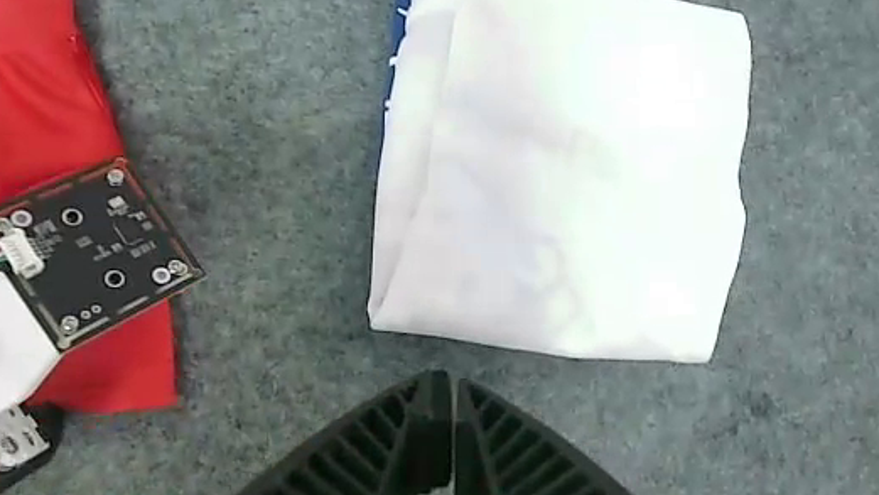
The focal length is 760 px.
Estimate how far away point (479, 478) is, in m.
0.114
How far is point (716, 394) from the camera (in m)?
0.353
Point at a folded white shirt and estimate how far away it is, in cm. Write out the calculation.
Location: (574, 152)
Opposite edges: (380, 134), (740, 162)
Size in pixels = sqrt((740 - 380)^2 + (162 - 134)^2) = 361 px
Actual size ≈ 15.2 cm
Distance = focal length * actual size / size in pixels = 760 * 15.2 / 361 = 32.0 cm
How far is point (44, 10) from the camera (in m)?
0.303
